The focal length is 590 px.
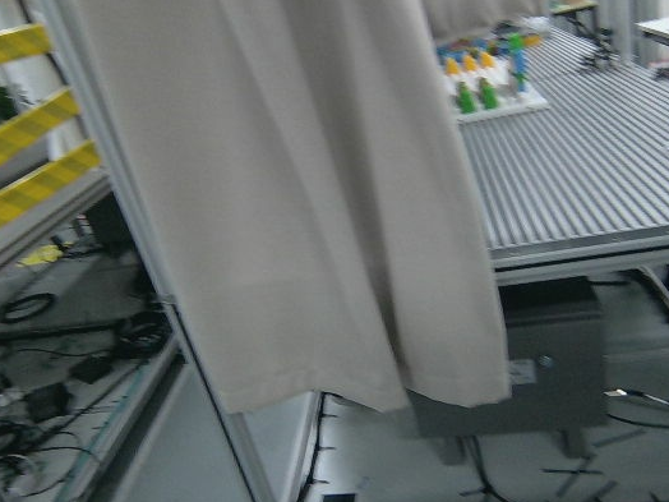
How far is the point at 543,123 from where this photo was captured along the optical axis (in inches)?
50.96

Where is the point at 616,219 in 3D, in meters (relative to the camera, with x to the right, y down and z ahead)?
(0.407, -0.046, 0.845)

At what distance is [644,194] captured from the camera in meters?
0.89

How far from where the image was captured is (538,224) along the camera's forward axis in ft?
2.88

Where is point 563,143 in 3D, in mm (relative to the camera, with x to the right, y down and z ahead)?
(443, -207, 1135)

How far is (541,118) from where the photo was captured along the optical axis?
4.363 ft

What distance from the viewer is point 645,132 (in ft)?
3.58

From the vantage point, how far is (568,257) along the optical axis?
0.83 m

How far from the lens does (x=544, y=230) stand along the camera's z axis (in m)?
0.86

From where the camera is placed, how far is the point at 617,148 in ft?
3.45

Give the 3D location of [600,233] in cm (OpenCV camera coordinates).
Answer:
(37.9, -2.6, 83.2)

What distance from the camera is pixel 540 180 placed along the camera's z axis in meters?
1.00
